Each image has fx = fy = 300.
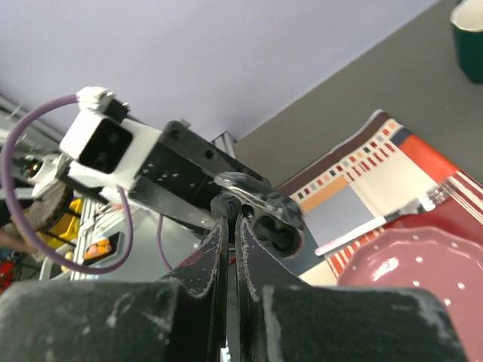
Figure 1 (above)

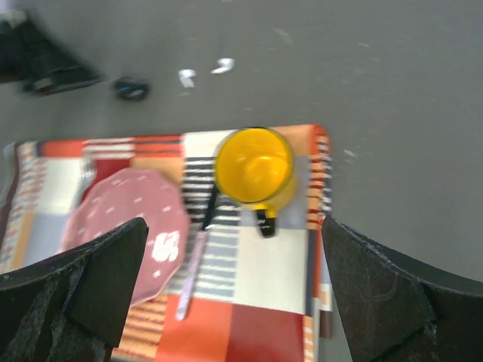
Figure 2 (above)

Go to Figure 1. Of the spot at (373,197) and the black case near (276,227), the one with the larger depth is the spot at (373,197).
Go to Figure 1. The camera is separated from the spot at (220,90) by 69.4cm.
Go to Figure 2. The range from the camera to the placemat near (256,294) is 36.4cm.
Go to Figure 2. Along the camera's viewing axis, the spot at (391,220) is 34.6cm out.
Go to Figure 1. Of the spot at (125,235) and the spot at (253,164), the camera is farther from the spot at (125,235).
